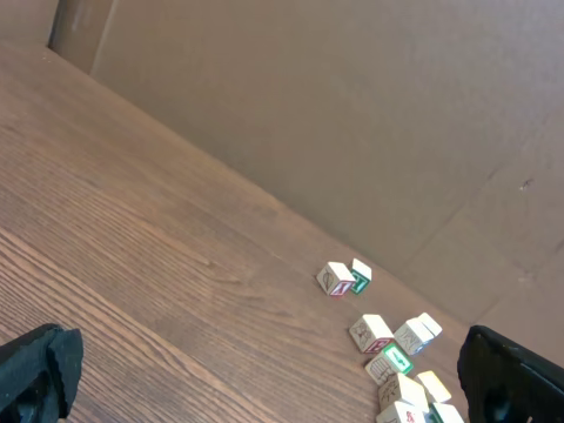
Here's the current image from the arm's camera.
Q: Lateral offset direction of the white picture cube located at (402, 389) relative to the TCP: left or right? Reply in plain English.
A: The white picture cube located at (402, 389)? right.
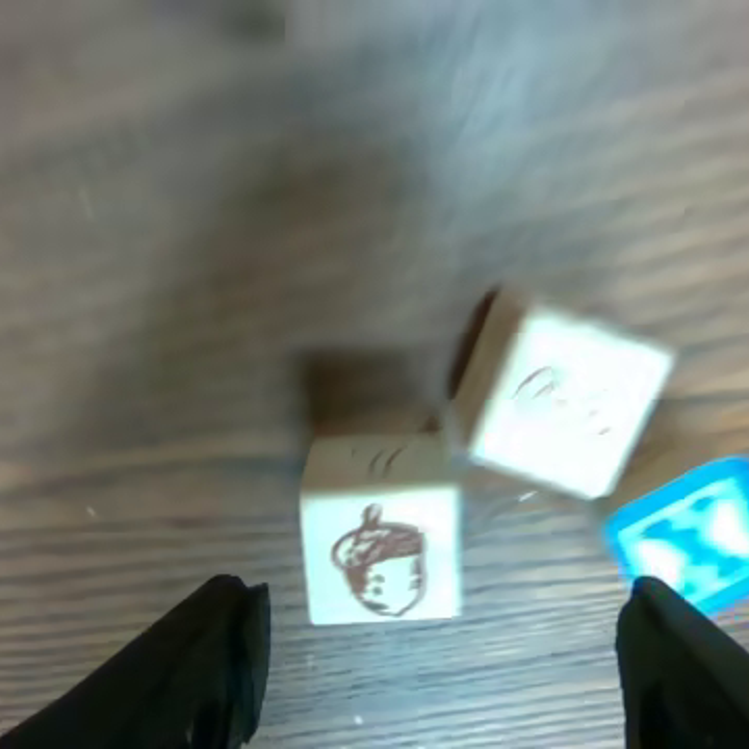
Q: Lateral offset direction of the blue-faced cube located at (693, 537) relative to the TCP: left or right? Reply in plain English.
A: The blue-faced cube located at (693, 537)? right.
